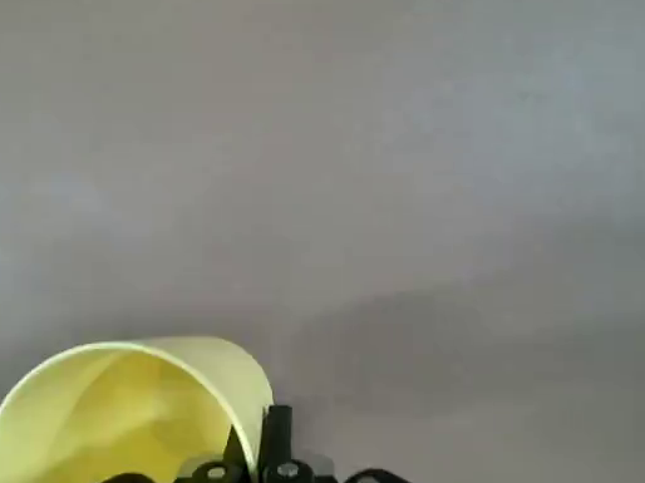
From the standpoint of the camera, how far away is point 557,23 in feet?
0.96

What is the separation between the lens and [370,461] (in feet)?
1.00

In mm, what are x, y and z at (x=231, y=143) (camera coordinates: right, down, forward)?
(-56, -60, 298)

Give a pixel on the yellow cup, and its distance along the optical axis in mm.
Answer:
[123, 417], 177 mm

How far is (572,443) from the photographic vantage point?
0.30 metres

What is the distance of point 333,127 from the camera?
0.30 m

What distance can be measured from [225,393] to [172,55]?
24.0 cm

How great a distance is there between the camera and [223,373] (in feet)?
0.46

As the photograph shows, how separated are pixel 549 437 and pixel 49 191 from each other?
1.147 feet

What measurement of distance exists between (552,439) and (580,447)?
0.02 m

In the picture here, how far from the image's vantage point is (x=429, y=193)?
29.8 centimetres

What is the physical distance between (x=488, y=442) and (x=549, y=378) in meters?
0.05

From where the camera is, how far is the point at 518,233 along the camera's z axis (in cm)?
29.9

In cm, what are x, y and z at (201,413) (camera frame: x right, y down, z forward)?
(-4.9, 7.0, 19.3)

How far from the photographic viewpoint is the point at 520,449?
0.995 ft

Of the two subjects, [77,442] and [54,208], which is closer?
[77,442]

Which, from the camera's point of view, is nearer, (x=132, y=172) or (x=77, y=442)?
(x=77, y=442)

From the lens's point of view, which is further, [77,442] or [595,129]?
[595,129]
